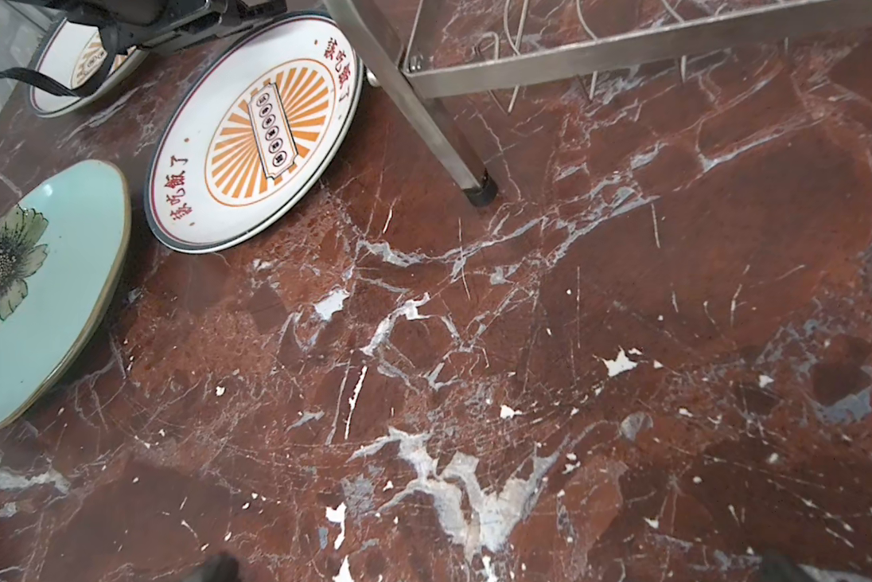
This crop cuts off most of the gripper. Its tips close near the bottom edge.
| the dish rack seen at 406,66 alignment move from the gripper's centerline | left 3.5 cm and up 6.1 cm |
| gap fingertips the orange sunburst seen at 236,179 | 33.4 cm |
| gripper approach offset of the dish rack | 15.4 cm |
